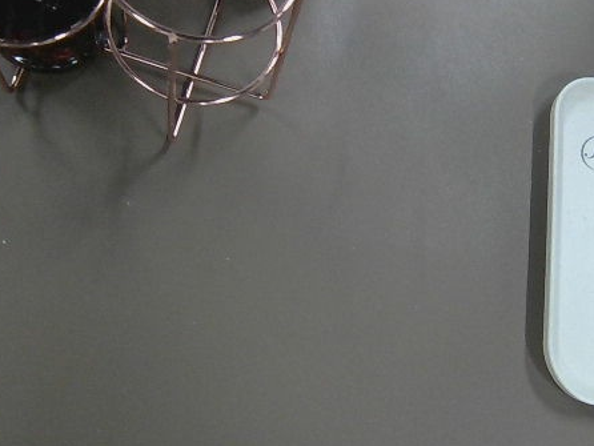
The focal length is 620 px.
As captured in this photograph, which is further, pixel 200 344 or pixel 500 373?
pixel 500 373

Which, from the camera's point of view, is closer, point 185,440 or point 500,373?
point 185,440

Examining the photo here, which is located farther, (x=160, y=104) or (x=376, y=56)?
(x=376, y=56)

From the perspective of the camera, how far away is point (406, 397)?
1.155 ft

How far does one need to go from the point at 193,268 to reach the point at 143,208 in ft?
0.142

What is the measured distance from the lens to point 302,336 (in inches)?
13.75

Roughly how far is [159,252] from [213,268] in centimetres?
3.1

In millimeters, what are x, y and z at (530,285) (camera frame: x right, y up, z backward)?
(149, -40, -385)

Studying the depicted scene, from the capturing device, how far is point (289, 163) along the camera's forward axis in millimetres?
373

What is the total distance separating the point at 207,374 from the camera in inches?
13.17

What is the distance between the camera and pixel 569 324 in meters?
0.382

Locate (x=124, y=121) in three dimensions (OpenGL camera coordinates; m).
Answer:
(-0.097, 0.057, -0.360)

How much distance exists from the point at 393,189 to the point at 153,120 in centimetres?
14.8

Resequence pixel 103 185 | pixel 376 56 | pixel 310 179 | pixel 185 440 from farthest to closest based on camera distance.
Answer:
pixel 376 56
pixel 310 179
pixel 103 185
pixel 185 440

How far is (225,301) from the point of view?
34.6cm

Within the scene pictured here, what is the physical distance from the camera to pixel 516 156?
0.406m

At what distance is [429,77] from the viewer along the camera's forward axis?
0.407 metres

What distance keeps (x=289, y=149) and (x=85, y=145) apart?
0.374ft

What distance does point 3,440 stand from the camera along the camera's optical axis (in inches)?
12.16

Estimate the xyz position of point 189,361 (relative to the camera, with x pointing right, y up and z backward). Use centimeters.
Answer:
(-5.7, -7.4, -33.4)

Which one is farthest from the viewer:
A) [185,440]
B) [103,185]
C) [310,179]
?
[310,179]

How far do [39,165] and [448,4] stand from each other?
0.281 m

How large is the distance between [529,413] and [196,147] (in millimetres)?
255
